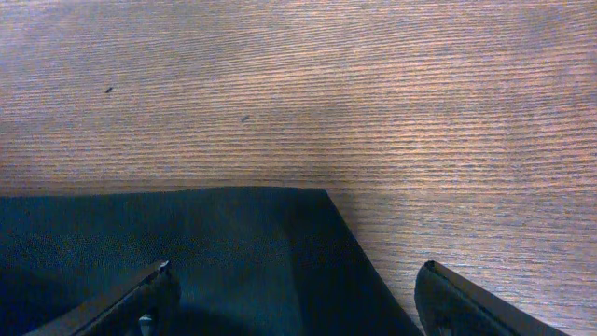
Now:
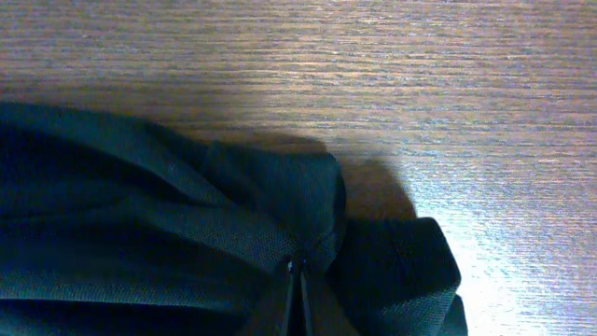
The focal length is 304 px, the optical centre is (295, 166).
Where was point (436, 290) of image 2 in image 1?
moved
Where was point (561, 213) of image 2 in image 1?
out of view
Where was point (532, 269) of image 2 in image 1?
out of view
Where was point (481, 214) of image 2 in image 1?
out of view
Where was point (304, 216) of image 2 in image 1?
out of view
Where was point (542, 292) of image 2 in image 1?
out of view
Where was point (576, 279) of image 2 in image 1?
out of view
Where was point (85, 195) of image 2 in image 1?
out of view
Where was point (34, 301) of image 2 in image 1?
out of view
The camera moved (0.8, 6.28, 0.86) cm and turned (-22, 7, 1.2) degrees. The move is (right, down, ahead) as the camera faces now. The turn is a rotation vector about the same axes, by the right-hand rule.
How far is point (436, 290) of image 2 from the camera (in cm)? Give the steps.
In image 1: it moved, so can't triangulate
Depth by eye ≈ 10.8 cm
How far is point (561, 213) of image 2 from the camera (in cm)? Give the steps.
In image 1: out of view, so can't triangulate
Depth by eye ≈ 14.8 cm
